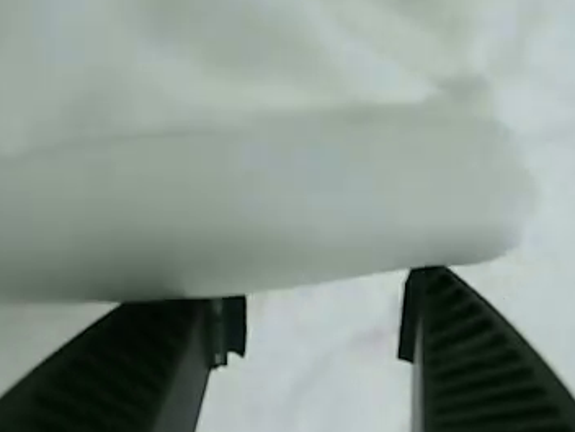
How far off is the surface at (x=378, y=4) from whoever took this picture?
12.2 cm
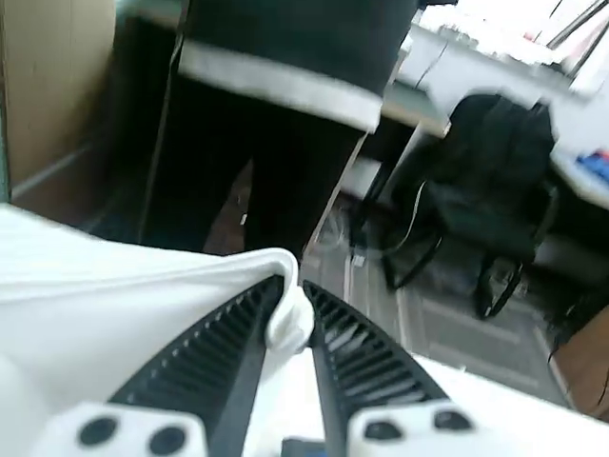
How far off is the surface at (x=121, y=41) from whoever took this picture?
165.2 cm
